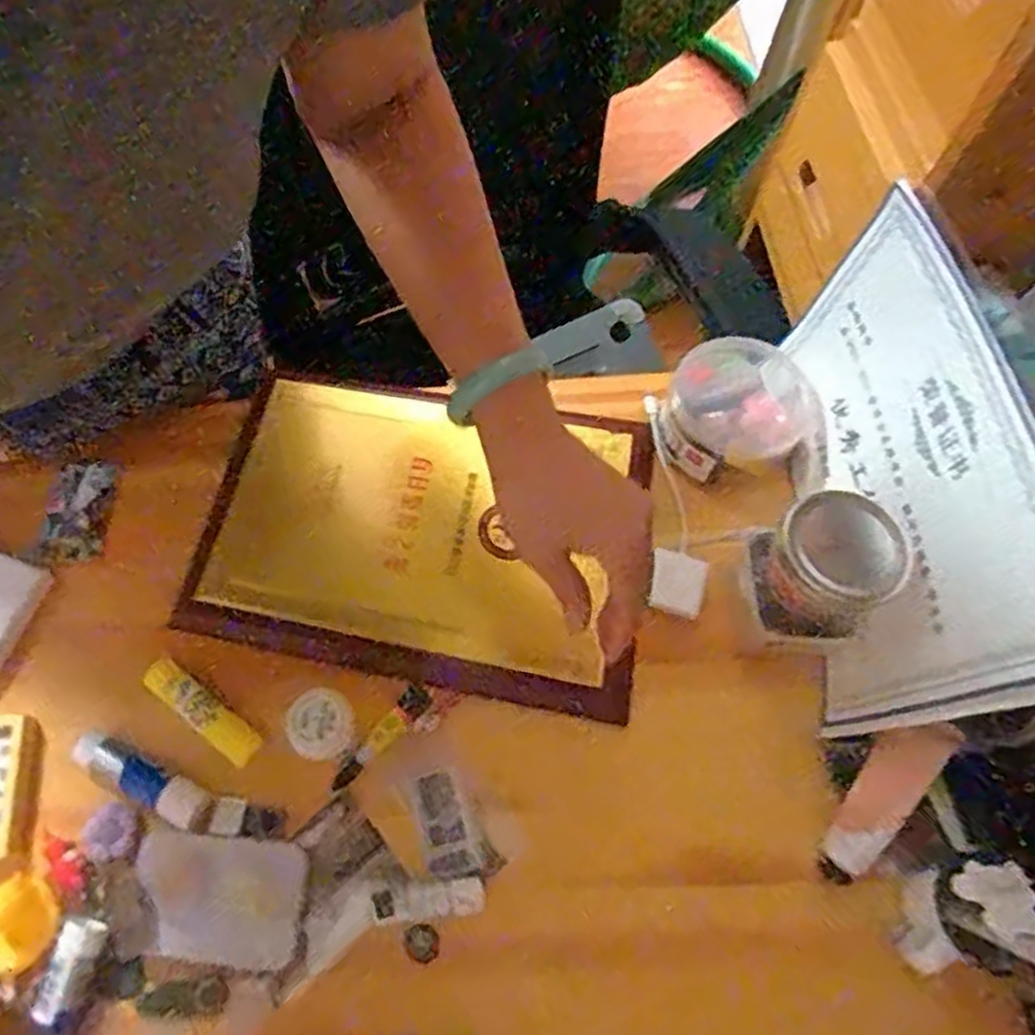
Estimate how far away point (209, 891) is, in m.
0.47
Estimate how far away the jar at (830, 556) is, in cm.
48.3
